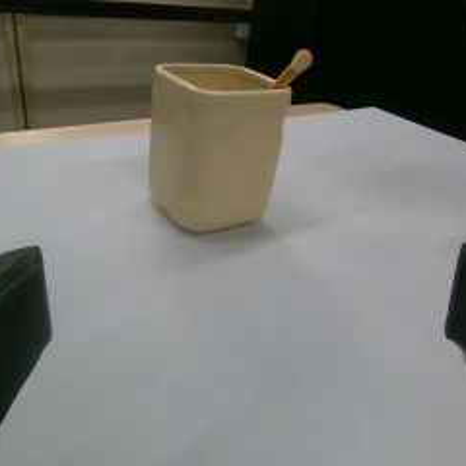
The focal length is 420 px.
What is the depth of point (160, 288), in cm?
26.8
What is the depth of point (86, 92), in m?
1.521
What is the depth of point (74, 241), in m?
0.301
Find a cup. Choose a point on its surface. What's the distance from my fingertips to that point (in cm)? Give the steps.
Where the fingertips would meet: pixel (242, 260), depth: about 11.4 cm
Cup: pixel (218, 111), depth: about 26.8 cm
Forward = object depth - fingertip depth = 26.8 - 11.4 = 15.4 cm
Right of the fingertips: about -0.2 cm
Down from the fingertips: about -8.5 cm
Total distance = sqrt(forward^2 + right^2 + down^2) = sqrt(15.4^2 + (-0.2)^2 + (-8.5)^2) = 17.6 cm
